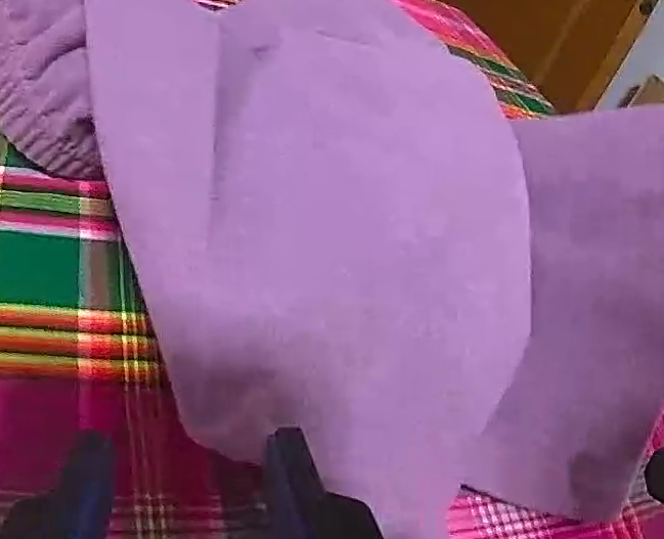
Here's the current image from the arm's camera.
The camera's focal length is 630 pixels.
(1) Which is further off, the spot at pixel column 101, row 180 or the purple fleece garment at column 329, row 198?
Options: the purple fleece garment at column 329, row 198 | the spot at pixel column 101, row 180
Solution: the spot at pixel column 101, row 180
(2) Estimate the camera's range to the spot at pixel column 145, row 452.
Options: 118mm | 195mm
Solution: 195mm
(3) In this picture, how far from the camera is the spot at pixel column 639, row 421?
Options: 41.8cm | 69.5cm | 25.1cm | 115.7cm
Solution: 25.1cm
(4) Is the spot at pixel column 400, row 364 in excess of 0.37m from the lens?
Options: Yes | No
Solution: No
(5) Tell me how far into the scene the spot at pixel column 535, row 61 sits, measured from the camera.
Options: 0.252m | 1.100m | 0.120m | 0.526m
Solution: 1.100m
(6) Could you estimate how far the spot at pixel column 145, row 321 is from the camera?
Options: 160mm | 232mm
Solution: 232mm
